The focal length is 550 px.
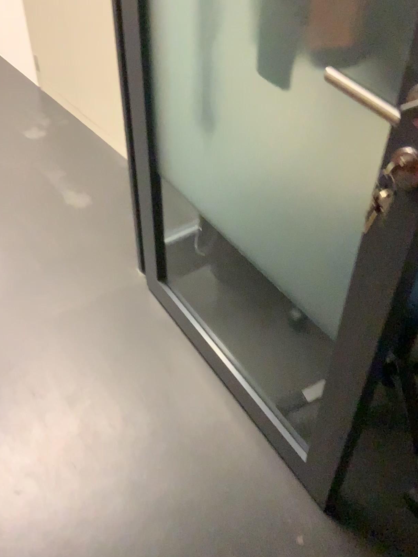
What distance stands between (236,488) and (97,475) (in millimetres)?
356

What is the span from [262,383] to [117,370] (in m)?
0.43

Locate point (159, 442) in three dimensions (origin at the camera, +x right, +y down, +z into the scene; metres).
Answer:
(-0.13, 0.44, 1.48)

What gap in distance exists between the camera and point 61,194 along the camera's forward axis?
2353 millimetres

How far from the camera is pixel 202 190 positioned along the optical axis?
132 centimetres

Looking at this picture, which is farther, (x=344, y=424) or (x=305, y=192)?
(x=344, y=424)

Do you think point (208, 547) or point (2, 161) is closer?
point (208, 547)

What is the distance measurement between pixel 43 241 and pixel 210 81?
115 centimetres

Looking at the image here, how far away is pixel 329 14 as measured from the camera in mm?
790

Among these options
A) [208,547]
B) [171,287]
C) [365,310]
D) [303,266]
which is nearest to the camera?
[365,310]

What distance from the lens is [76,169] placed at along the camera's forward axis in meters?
2.51

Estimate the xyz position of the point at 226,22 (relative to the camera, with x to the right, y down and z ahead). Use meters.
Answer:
(0.03, -0.47, 1.00)

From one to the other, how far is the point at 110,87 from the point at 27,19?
0.96m

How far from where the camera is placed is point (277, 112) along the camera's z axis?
3.16 ft

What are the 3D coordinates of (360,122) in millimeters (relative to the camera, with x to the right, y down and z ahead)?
(219, -226, 804)

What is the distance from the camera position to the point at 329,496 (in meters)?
1.32

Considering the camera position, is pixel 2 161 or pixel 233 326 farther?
pixel 2 161

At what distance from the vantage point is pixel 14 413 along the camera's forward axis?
1.54m

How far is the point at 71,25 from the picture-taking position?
2434mm

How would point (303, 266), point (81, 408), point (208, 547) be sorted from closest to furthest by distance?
1. point (303, 266)
2. point (208, 547)
3. point (81, 408)

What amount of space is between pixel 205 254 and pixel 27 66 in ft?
7.06

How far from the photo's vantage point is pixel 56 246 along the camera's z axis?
6.85ft

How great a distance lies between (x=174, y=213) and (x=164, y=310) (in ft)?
1.77
